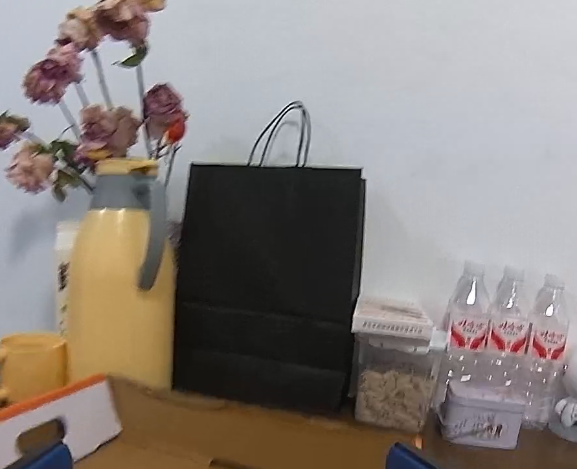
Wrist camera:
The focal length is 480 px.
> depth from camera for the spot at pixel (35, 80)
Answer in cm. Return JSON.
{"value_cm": 63.8}
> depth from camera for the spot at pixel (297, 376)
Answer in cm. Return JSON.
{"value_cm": 62.1}
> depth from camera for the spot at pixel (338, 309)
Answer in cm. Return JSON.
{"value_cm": 61.5}
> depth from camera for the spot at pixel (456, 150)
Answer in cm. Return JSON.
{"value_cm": 70.0}
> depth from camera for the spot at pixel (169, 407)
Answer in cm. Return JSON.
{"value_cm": 45.2}
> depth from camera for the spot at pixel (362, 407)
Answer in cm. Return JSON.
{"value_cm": 59.4}
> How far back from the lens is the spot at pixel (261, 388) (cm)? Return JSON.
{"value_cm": 63.2}
